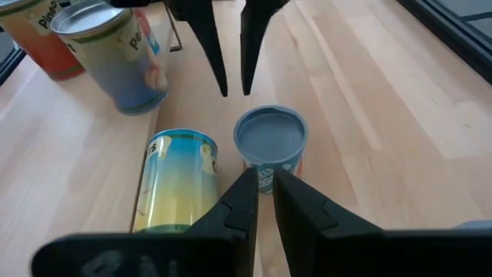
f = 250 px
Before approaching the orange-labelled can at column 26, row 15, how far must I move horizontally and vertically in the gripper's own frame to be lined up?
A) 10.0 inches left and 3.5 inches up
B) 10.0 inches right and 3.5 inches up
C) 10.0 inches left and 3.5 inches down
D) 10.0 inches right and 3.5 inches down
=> A
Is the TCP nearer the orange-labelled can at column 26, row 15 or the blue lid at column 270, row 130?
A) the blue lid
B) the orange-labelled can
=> A
